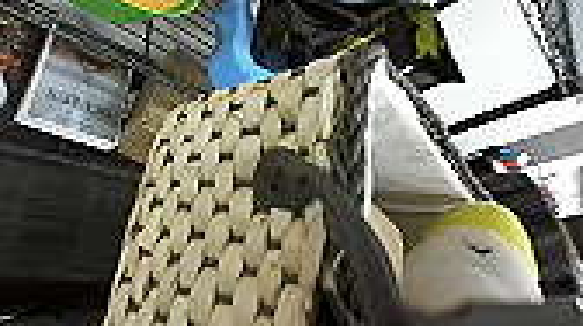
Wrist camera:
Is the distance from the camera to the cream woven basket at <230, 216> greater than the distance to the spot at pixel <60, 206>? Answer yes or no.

no

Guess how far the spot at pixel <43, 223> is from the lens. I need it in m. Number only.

0.747

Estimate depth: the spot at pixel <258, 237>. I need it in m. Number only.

0.147

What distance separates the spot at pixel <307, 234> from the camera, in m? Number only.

0.134

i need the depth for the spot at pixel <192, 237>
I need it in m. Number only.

0.174

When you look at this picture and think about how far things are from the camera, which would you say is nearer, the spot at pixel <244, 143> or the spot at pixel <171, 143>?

spot at pixel <244, 143>

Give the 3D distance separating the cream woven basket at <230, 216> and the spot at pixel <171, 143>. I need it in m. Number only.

0.086

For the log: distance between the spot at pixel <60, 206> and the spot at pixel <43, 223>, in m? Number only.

0.054

